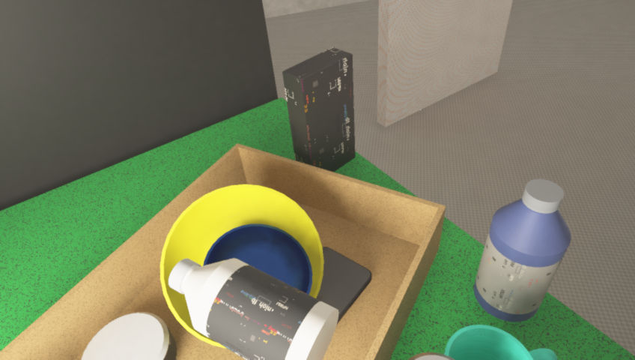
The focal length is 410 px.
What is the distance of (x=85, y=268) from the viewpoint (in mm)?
538

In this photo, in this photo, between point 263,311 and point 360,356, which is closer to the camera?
point 263,311

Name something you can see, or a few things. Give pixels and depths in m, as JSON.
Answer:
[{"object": "bottle", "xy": [523, 253], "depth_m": 0.368}, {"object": "box", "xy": [322, 109], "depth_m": 0.559}]

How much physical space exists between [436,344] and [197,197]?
33.4cm

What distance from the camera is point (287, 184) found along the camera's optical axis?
579mm

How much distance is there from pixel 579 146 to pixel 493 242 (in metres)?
1.480

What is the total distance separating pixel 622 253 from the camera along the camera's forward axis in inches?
47.71

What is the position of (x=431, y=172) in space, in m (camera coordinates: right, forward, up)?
(0.428, 1.551, 0.027)

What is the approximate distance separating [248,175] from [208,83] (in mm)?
255

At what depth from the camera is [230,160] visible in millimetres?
578

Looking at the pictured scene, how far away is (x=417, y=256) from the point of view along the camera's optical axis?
41.6cm

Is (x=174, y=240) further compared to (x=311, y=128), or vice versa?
(x=311, y=128)

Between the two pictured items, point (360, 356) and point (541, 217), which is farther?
point (360, 356)

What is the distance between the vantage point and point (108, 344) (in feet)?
1.348

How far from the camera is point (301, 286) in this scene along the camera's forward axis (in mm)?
445

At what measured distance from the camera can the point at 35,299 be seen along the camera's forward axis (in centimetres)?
50.6

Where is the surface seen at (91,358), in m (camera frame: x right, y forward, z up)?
(-0.219, 0.401, -0.173)

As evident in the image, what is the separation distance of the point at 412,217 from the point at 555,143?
4.614ft
